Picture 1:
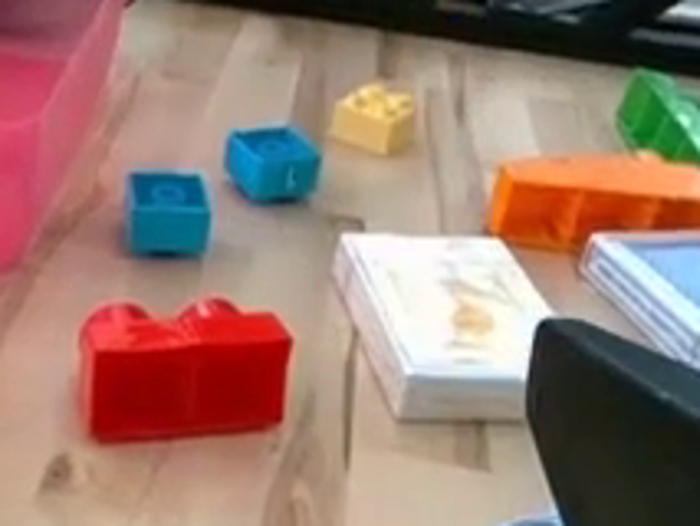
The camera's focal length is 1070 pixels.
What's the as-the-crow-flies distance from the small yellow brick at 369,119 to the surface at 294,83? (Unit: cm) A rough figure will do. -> Around 8cm, point to point.
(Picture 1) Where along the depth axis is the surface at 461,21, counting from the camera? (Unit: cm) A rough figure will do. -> The camera is 73cm from the surface at 461,21.
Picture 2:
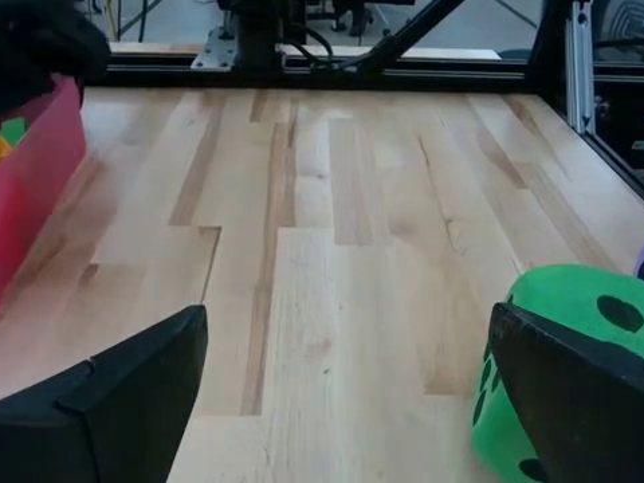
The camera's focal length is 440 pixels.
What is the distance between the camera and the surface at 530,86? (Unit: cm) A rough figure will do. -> Around 57cm.
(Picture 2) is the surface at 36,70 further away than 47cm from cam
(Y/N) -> N.
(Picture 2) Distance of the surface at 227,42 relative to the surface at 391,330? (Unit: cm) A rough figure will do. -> I get 50cm.
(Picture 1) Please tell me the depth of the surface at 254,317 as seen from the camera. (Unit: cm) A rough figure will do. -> Around 34cm.
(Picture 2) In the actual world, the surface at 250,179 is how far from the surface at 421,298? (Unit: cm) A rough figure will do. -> 19cm
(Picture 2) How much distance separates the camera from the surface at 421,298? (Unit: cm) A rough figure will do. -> Looks like 29cm.
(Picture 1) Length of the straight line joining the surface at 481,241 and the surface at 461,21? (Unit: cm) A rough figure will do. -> Roughly 32cm.
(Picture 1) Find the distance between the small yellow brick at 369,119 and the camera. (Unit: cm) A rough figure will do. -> I'd estimate 55cm.
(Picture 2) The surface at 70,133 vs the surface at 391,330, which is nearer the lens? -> The nearer one is the surface at 391,330.
